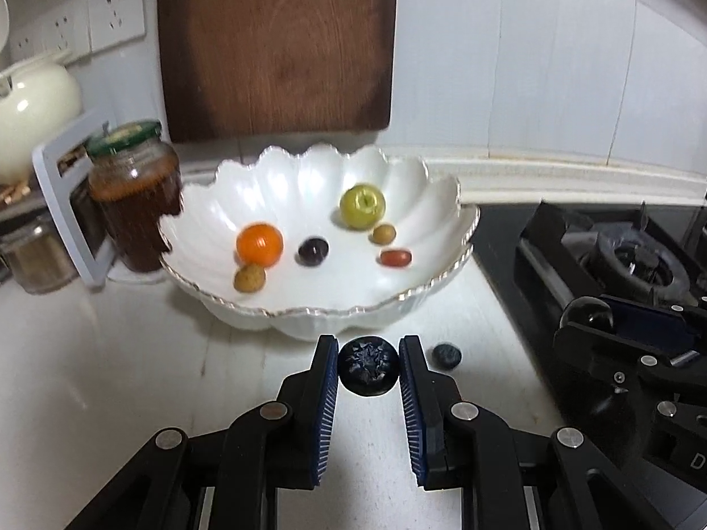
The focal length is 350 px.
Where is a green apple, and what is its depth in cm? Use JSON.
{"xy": [362, 207], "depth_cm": 34.9}
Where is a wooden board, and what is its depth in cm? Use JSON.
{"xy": [281, 7], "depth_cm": 29.2}
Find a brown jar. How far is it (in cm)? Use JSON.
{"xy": [136, 200], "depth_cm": 26.8}
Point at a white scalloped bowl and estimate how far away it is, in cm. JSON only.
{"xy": [429, 206], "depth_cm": 36.2}
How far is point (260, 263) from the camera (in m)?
0.31
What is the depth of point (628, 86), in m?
0.41
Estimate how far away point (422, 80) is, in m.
0.39
